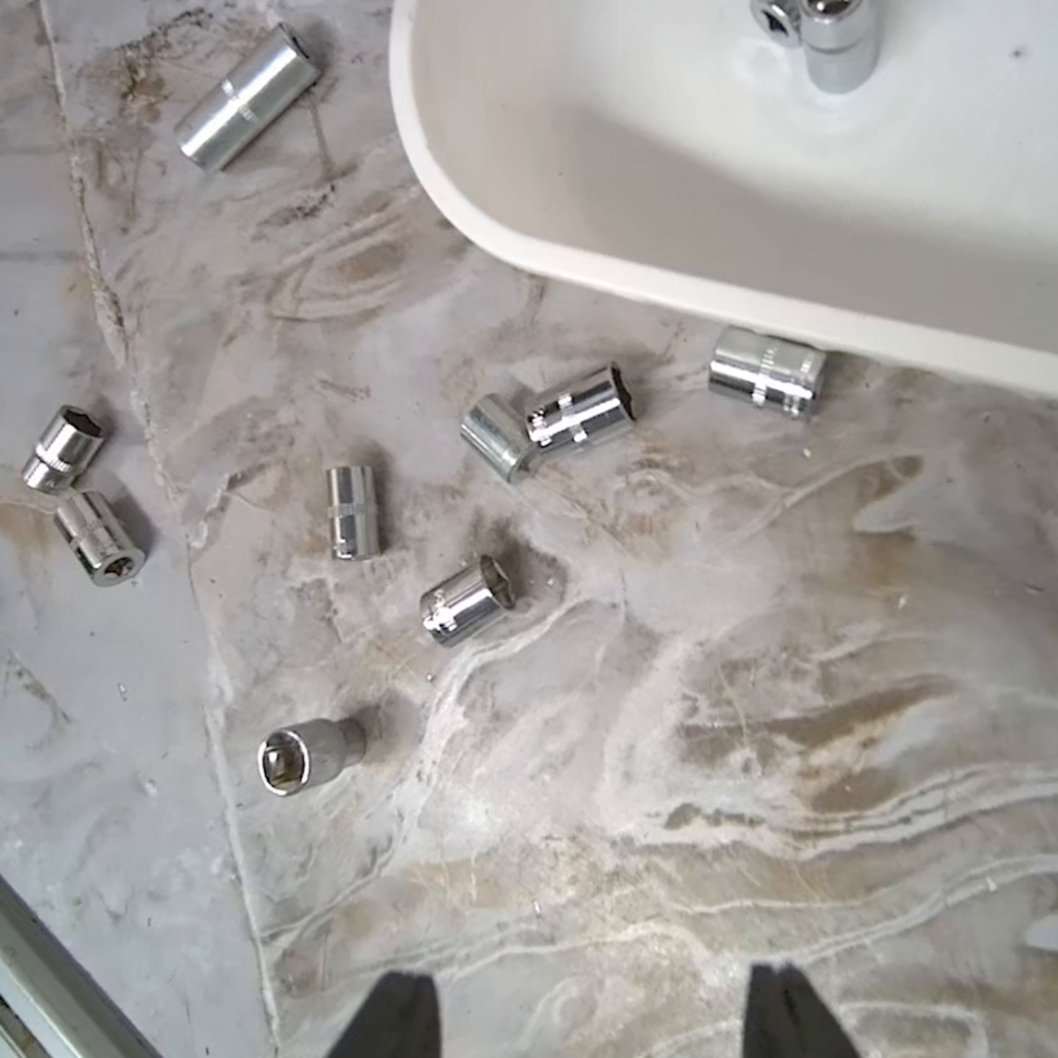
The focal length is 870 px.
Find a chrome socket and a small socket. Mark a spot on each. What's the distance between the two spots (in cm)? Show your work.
Chrome socket: at (74, 435), depth ≈ 28.1 cm
Small socket: at (100, 542), depth ≈ 27.5 cm
Gap in the image plane ≈ 3.4 cm
Depth gap = 28.1 - 27.5 = 0.6 cm
Distance = √(gap in the image plane² + depth gap²) = √(3.4² + 0.6²) = 3.5 cm
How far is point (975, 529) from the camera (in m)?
0.202
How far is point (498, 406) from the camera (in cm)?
23.2
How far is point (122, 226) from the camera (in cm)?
29.5
